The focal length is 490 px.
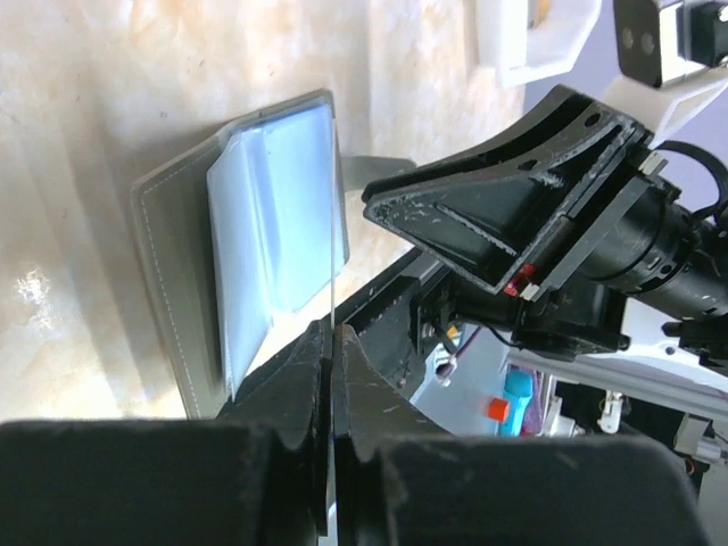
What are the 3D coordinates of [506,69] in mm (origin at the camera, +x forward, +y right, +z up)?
(433, 123, 176)

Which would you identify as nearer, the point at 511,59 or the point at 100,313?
the point at 100,313

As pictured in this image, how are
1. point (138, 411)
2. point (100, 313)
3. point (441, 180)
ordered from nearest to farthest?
1. point (100, 313)
2. point (138, 411)
3. point (441, 180)

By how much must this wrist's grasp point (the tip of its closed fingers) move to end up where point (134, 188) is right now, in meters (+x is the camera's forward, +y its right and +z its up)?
(0.022, -0.072, 0.050)

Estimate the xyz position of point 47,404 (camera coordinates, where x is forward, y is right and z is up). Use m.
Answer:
(0.159, -0.108, -0.045)

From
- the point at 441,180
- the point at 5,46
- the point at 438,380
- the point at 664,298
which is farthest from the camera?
the point at 438,380

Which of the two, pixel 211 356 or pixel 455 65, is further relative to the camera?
pixel 455 65

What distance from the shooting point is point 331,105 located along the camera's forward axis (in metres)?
0.268

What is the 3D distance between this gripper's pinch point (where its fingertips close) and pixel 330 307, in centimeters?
16.8

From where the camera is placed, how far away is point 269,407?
0.082 meters

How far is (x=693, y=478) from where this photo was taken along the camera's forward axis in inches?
37.42

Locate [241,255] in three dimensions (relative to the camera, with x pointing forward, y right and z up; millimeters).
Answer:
(201, -51, 7)

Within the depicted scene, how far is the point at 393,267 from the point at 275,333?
0.152 metres

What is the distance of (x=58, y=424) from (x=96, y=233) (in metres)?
0.152

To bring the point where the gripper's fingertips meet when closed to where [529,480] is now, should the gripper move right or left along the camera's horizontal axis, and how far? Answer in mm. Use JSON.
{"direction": "right", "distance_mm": 21}

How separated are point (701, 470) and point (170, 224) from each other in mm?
1099

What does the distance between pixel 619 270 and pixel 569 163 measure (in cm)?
7.1

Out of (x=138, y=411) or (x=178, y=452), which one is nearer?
(x=178, y=452)

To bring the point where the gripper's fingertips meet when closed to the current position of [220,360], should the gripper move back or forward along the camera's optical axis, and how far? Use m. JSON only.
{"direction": "forward", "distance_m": 0.041}

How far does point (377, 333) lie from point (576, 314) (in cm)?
17.1

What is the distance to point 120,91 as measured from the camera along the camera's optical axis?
16.1 centimetres

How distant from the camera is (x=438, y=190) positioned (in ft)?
0.799

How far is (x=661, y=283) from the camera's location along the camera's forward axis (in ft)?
0.893

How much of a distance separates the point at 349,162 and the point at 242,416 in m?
0.235

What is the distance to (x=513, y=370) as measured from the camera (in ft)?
2.902

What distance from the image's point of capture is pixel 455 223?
25.5 centimetres

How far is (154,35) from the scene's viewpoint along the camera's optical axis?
0.553ft
